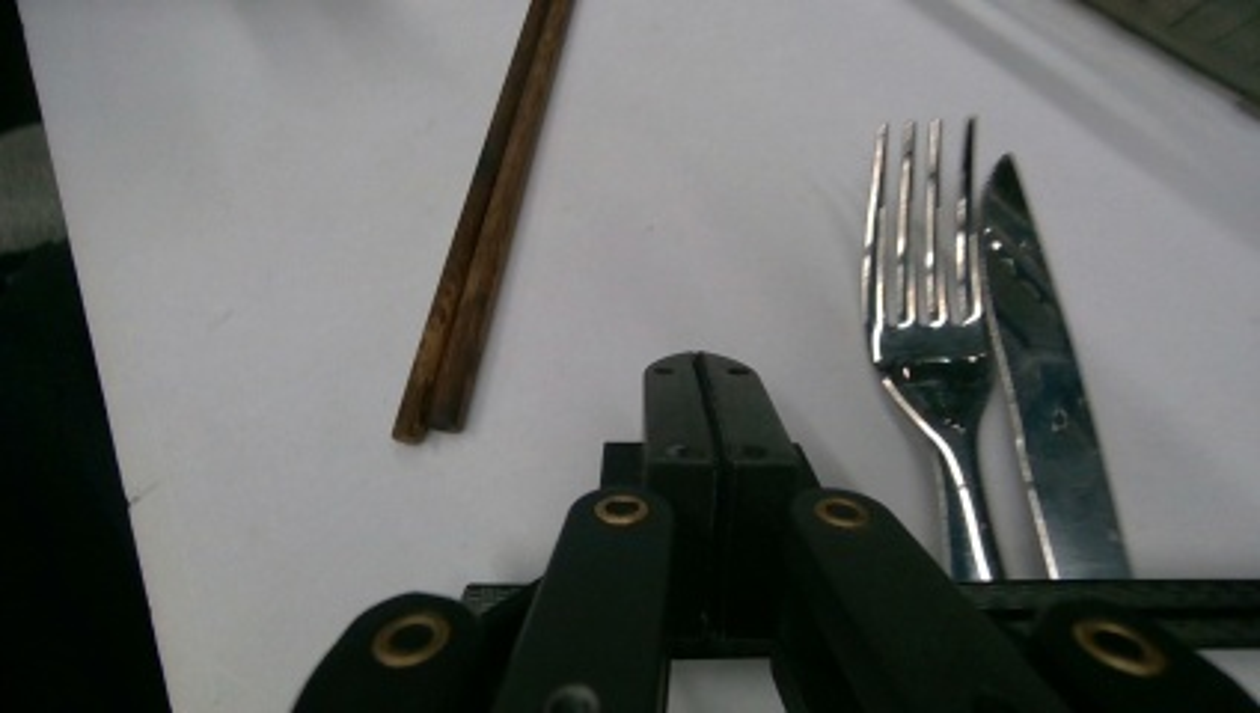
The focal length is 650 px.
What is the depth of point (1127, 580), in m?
0.093
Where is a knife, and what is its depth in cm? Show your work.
Location: (1056, 438)
Endpoints: (1001, 383), (1076, 364)
Span in pixels = sqrt((1076 - 1001)^2 + (383 - 364)^2) = 77 px
Physical span ≈ 1.5 cm
Distance from the camera = focal length * physical span / span in pixels = 650 * 1.5 / 77 = 12.7 cm
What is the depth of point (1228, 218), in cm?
13.7
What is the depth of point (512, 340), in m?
0.146
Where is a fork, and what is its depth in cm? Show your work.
Location: (919, 289)
Endpoints: (872, 357), (988, 348)
Span in pixels = sqrt((988 - 872)^2 + (357 - 348)^2) = 116 px
Physical span ≈ 2.2 cm
Distance from the camera = focal length * physical span / span in pixels = 650 * 2.2 / 116 = 12.3 cm
